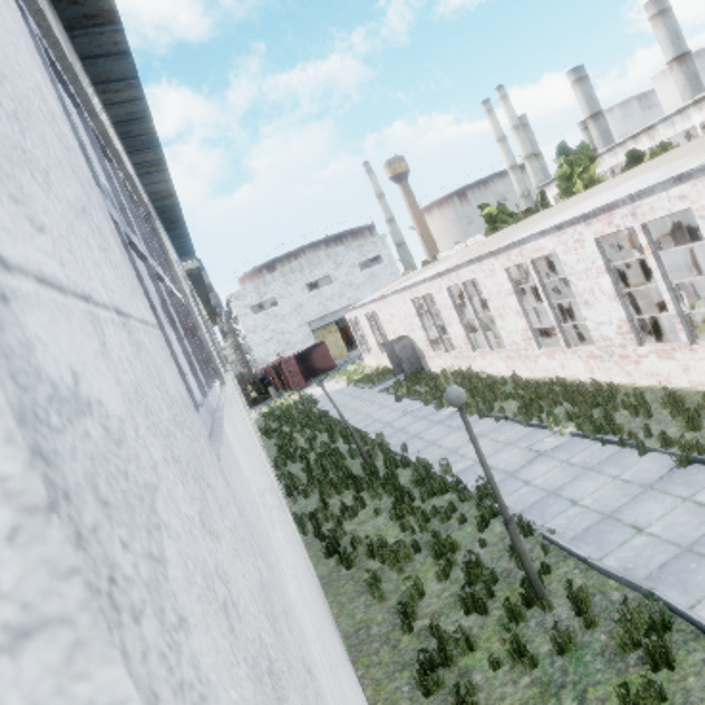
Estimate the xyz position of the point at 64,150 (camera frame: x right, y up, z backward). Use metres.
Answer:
(-0.60, 0.44, -1.37)

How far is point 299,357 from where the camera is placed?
61.9 metres

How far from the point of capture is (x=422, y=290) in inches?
1193

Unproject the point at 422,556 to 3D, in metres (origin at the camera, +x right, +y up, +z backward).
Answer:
(1.52, -4.01, -12.75)

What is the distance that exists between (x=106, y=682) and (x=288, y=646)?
120cm

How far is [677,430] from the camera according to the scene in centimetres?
1244

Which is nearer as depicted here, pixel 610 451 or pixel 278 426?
pixel 610 451

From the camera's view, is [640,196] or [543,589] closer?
[543,589]

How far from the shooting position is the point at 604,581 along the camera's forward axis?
8.96 m

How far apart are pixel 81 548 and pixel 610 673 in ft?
27.5

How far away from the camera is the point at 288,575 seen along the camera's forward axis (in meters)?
2.87

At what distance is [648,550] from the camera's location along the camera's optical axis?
9085 millimetres

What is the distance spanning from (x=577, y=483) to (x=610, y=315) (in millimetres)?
5871

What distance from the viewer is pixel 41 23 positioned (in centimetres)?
307

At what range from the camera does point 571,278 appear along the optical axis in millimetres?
17173

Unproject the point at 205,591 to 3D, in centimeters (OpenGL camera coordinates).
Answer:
(-17, -29, -85)

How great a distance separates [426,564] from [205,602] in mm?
12238

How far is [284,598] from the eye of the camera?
208 centimetres

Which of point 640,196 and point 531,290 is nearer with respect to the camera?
point 640,196

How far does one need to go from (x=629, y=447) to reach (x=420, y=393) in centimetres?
1580

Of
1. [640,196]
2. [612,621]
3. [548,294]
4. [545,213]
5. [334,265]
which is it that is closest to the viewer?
[612,621]

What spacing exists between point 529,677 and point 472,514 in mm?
5580

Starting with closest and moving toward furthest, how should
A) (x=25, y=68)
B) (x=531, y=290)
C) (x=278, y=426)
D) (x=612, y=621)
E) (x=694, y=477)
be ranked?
(x=25, y=68), (x=612, y=621), (x=694, y=477), (x=278, y=426), (x=531, y=290)
